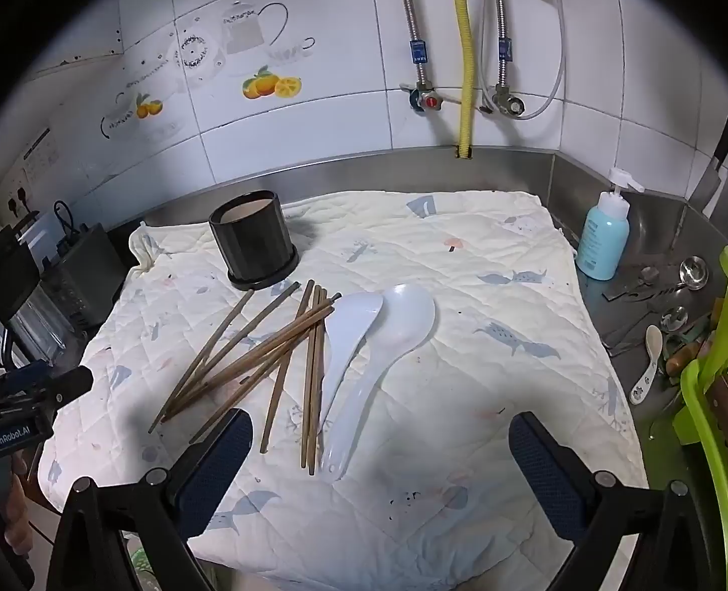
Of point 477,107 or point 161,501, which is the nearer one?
point 161,501

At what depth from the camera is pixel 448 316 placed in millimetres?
328

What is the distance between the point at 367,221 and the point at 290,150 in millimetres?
187

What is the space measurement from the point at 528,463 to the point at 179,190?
66.4 cm

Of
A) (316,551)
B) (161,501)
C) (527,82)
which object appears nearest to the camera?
(161,501)

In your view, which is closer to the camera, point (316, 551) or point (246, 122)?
point (316, 551)

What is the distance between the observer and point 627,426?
0.619 ft

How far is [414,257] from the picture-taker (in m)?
0.42

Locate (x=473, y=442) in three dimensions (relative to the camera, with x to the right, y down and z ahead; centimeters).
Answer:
(8.8, 11.7, 21.6)

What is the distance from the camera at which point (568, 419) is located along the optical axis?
0.695 feet

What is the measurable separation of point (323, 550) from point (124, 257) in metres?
0.69

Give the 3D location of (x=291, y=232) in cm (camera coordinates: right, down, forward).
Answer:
(-13.0, -11.4, 53.2)

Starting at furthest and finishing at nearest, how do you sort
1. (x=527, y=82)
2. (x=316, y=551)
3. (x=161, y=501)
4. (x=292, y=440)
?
1. (x=527, y=82)
2. (x=292, y=440)
3. (x=316, y=551)
4. (x=161, y=501)

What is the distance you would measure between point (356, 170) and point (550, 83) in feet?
1.30

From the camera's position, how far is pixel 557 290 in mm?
328

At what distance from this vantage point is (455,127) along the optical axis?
18.03 inches

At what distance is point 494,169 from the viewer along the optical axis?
0.48m

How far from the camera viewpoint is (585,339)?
274 millimetres

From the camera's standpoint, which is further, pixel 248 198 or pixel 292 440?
pixel 248 198

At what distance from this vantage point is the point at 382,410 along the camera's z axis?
254mm

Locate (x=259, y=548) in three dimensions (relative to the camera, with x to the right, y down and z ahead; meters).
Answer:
(-0.086, 0.193, 0.169)

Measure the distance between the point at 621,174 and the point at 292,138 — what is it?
1.644 ft

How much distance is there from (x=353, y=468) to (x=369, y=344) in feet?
0.43
